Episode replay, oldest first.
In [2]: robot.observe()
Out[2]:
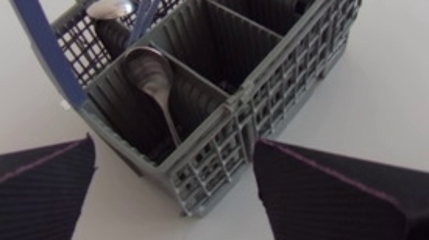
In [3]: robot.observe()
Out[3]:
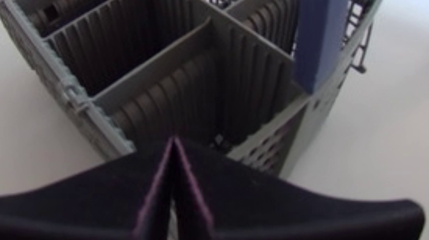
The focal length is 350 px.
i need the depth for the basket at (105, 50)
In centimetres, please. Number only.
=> 20.8
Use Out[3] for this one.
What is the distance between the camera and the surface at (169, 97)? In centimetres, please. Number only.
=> 17.6
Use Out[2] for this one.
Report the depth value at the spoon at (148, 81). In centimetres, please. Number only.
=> 21.7
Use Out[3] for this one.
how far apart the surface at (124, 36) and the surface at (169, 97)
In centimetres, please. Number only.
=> 6.2
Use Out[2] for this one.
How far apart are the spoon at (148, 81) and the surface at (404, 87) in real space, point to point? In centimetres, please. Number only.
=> 23.0
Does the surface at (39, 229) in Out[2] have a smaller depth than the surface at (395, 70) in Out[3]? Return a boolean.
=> True
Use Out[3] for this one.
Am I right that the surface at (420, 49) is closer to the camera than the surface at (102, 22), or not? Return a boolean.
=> False
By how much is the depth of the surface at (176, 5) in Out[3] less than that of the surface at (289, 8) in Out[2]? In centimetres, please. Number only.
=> 5.7
